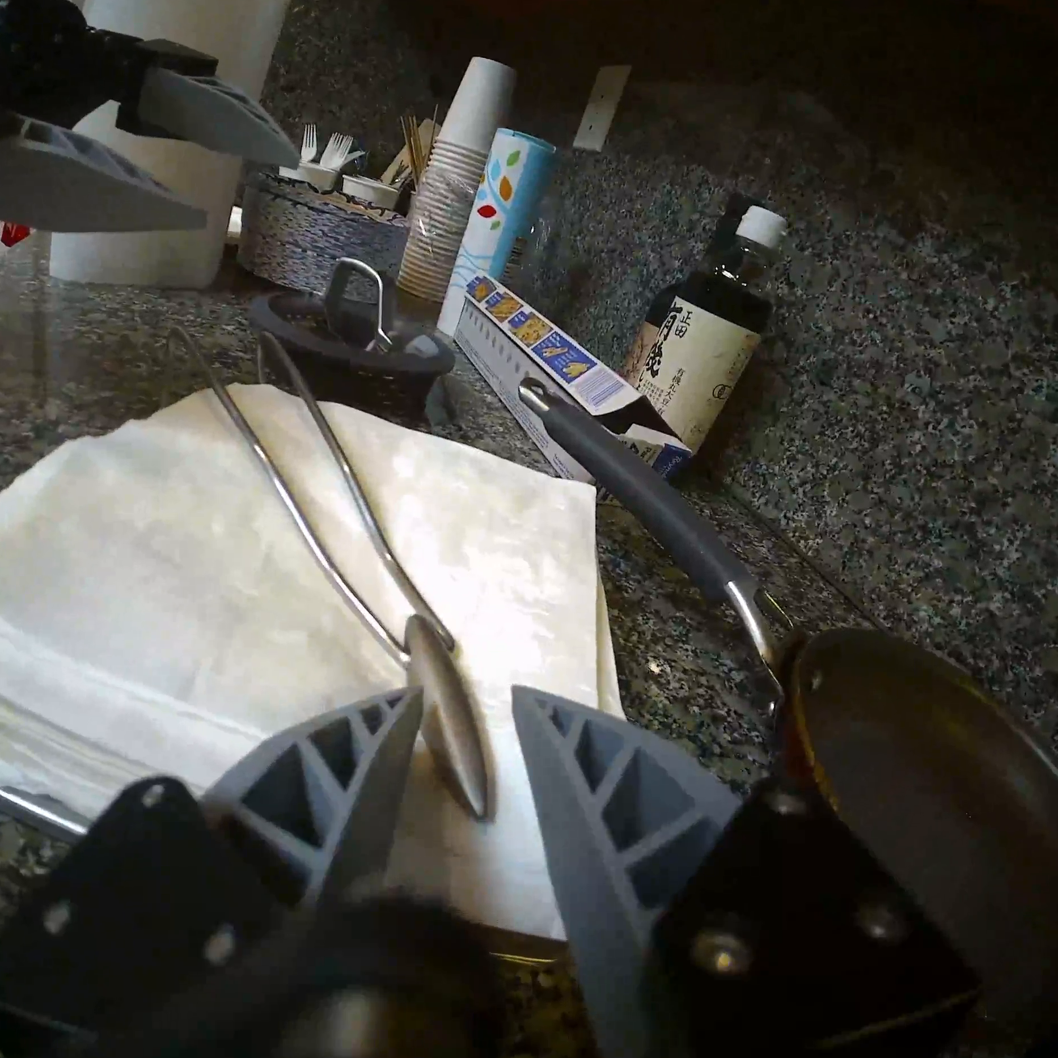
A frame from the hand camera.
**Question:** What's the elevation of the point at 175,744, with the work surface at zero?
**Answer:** Its height is 4.2 cm.

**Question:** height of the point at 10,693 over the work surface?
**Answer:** It's 4.0 cm up.

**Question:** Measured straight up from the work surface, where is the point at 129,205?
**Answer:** It's 11.9 cm up.

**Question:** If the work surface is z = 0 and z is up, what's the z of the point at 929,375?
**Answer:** Its height is 15.8 cm.

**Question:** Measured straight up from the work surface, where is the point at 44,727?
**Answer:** It's 3.5 cm up.

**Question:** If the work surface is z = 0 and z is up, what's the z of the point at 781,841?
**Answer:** It's 10.1 cm up.

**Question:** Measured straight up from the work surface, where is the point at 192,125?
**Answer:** Its height is 14.1 cm.

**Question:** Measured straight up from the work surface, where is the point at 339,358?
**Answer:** It's 3.3 cm up.

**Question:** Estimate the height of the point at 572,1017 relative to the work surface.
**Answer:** It's 0.0 cm up.

